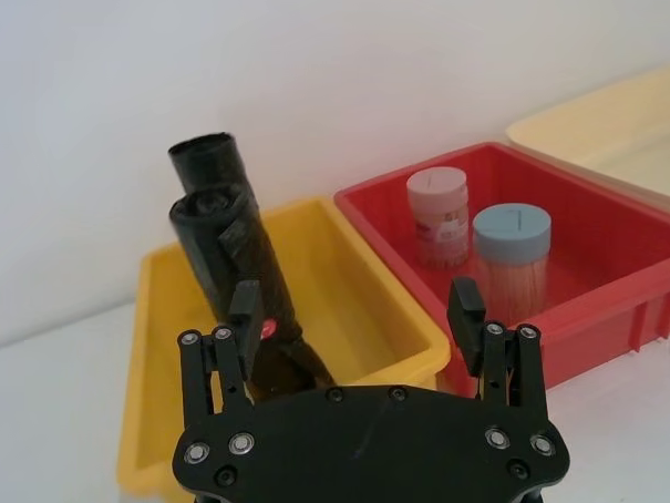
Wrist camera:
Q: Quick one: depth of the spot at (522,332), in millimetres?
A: Estimated at 150 millimetres.
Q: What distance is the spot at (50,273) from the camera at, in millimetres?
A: Roughly 422 millimetres.
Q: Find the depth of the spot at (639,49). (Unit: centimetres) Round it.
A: The depth is 56 centimetres.
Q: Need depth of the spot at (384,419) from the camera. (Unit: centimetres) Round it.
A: Around 11 centimetres.
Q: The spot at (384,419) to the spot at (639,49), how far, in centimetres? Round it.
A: 66 centimetres or so.
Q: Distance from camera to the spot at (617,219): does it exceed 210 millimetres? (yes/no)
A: yes
